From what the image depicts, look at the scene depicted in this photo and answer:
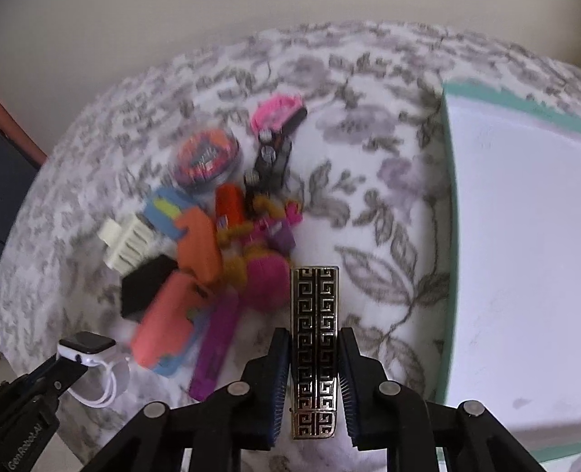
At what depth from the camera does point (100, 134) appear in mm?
428

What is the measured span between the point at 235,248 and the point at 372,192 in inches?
4.32

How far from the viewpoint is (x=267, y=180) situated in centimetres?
20.4

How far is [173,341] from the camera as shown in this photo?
15.4 centimetres

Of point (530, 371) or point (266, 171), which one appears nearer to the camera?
point (530, 371)

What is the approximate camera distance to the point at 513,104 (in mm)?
185

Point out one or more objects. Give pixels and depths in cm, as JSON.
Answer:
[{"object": "blanket", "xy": [378, 197], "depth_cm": 20.1}, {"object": "flat black-and-gold patterned bar", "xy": [314, 306], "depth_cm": 11.5}]

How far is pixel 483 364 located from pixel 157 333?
20.6 cm

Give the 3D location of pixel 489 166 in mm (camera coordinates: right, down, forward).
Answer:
(164, -63, 185)

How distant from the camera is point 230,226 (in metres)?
0.20

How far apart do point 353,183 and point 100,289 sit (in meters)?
0.27

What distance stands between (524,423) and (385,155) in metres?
0.23

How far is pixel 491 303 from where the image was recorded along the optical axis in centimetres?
14.2

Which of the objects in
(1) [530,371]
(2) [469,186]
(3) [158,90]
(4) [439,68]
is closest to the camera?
(1) [530,371]

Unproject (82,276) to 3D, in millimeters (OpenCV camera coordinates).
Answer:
(-245, 40, 259)

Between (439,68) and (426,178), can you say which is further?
(439,68)

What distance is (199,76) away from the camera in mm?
389

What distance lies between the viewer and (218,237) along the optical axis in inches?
7.79
